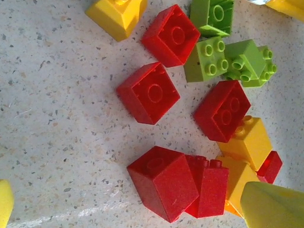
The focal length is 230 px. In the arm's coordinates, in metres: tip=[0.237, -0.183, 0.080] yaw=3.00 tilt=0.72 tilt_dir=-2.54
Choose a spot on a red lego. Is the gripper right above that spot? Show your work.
Red lego: at (164, 182)
Where the gripper would land: (69, 158)
Offset right in the picture: about 0.054 m
Offset up in the picture: about -0.017 m
Picture right, in the arm's axes = (cos(yaw), sin(yaw)) = (cos(3.00), sin(3.00)) = (-0.990, 0.141)
Picture up, in the arm's axes = (-sin(yaw), cos(yaw)) = (-0.141, -0.990)
Move = offset right * picture right + offset up * picture up = 0.054 * (-0.990, 0.141) + (-0.017) * (-0.141, -0.990) = (-0.051, 0.024) m
Goal = tip + move = (0.237, -0.183) + (-0.051, 0.024) = (0.186, -0.159) m
Length of the move = sqrt((-0.051)^2 + 0.024^2) = 0.056 m
Lined up (within 0.02 m)? 0.056 >= 0.02, so no
